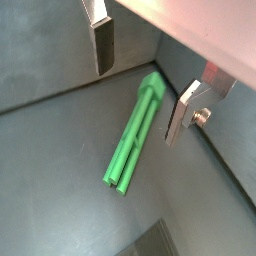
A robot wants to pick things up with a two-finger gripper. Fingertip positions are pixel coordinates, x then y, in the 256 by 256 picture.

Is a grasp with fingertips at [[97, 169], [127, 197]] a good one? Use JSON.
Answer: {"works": false, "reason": "off_balance"}

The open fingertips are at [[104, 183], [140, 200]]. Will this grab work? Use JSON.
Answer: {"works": false, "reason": "off_balance"}

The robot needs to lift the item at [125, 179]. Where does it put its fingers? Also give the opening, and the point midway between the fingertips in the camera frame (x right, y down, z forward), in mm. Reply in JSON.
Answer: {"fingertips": [[112, 118], [165, 134]], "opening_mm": 83, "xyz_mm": [20, -3, 241]}

